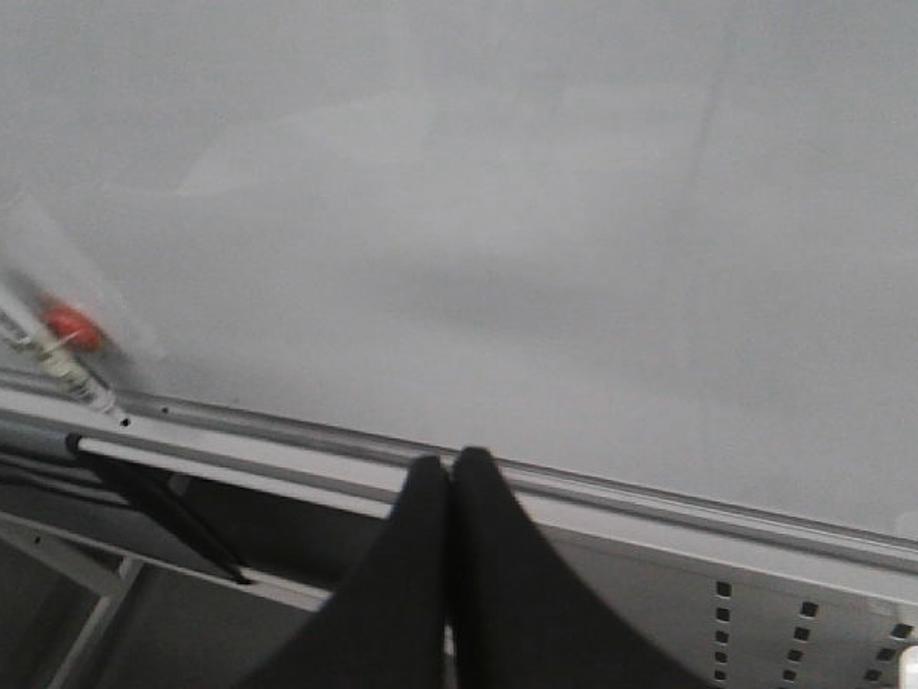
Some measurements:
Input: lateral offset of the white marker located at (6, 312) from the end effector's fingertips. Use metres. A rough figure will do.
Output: 0.19 m to the left
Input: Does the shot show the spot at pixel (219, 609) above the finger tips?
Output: no
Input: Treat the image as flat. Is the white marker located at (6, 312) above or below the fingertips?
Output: above
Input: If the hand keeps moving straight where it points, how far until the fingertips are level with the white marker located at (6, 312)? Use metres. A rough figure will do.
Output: 0.21 m
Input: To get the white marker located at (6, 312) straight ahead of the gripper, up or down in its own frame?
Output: down
